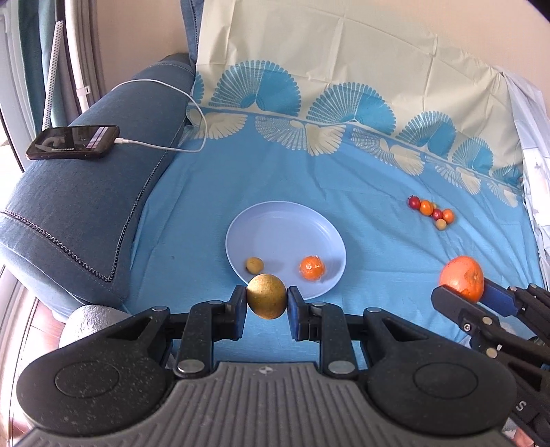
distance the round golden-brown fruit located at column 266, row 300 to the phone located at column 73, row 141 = 36.7 centimeters
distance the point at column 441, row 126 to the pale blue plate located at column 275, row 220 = 65.7 centimeters
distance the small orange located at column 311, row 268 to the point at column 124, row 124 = 39.1 centimeters
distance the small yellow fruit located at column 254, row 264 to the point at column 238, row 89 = 51.5 centimeters
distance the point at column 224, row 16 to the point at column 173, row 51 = 32.3 centimeters
